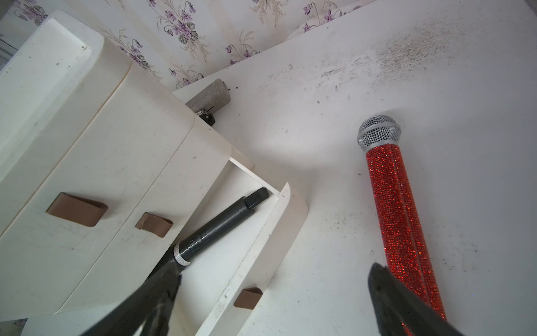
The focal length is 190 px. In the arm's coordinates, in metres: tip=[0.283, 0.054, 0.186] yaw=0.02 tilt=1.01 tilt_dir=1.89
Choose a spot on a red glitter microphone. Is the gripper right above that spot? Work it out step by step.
Red glitter microphone: pixel (405, 249)
Where the gripper would land: (331, 273)
Error right in the image ≈ 0.081 m
Error up in the image ≈ 0.021 m
Image right, in the arm's axes = (cos(yaw), sin(yaw)) = (cos(0.02), sin(0.02)) = (1.000, 0.020)
Image up, in the arm's axes = (-sin(yaw), cos(yaw)) = (-0.020, 1.000)
Move = error right × image right + error up × image up = 0.081 × (1.000, 0.020) + 0.021 × (-0.020, 1.000) = (0.081, 0.023) m
Target = tip + move = (0.283, 0.054) + (0.081, 0.023) = (0.364, 0.077) m
Length of the move = √(0.081² + 0.023²) = 0.084 m
Lined up (within 0.02 m)? 0.084 ≥ 0.02, so no
